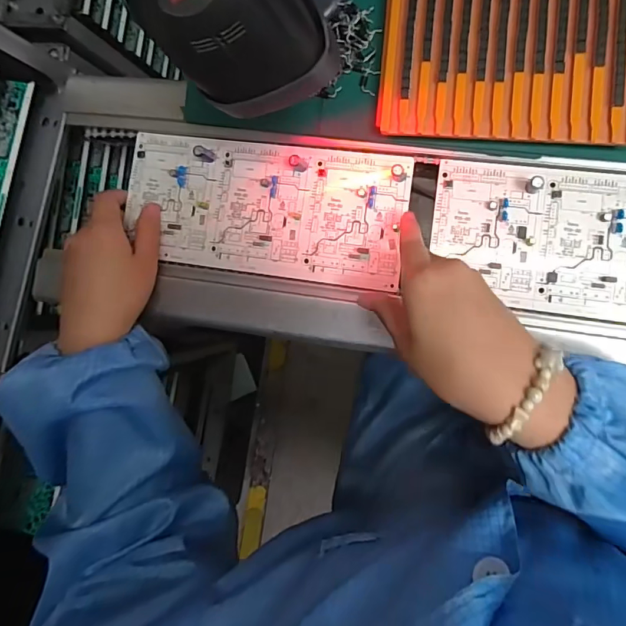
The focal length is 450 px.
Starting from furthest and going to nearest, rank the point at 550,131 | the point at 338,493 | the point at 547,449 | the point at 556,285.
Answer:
the point at 338,493
the point at 556,285
the point at 550,131
the point at 547,449

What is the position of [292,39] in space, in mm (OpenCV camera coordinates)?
(-9, -131, 199)

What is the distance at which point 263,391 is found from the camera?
47.41 inches

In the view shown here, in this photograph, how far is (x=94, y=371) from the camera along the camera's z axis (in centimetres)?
33.5

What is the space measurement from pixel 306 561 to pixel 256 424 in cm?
92.8

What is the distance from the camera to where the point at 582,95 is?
0.913ft

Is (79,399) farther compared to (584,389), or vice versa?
(79,399)

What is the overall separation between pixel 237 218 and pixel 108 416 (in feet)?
0.58

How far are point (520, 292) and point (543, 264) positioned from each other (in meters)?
0.03

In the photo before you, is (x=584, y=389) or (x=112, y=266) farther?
(x=112, y=266)

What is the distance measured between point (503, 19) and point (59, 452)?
18.33 inches

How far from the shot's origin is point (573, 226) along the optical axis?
1.054 ft

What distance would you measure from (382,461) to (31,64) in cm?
50.6

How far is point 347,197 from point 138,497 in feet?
0.95

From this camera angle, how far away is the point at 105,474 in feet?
1.25

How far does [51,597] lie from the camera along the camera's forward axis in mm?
384

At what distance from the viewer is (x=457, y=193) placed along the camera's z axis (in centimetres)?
34.3

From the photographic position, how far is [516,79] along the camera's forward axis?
28.9cm

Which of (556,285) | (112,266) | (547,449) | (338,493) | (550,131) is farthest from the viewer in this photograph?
(338,493)

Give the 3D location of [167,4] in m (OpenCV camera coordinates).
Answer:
(-0.060, -0.129, 0.178)

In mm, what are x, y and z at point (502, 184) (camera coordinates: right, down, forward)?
(153, -104, 333)

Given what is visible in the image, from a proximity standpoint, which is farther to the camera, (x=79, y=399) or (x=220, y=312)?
(x=220, y=312)

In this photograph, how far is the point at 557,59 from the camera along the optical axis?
278 mm
